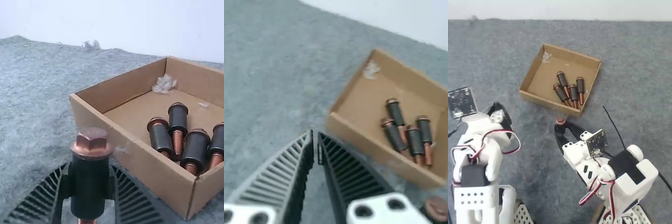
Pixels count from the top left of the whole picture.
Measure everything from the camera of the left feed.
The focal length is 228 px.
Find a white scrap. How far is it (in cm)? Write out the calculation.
Position in the image: (163, 83)
Endpoints: (158, 93), (170, 76)
Apparent size = √((170 - 158)² + (93 - 76)²) = 21 px
Actual size ≈ 2.7 cm
Depth = focal length × actual size / apparent size = 228 × 2.7 / 21 = 29.3 cm
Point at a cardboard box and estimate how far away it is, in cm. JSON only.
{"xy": [138, 157], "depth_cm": 17.3}
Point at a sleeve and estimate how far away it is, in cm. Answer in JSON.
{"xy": [87, 193], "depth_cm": 11.2}
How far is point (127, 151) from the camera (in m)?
0.181
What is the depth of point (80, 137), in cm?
10.9
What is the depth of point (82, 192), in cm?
11.2
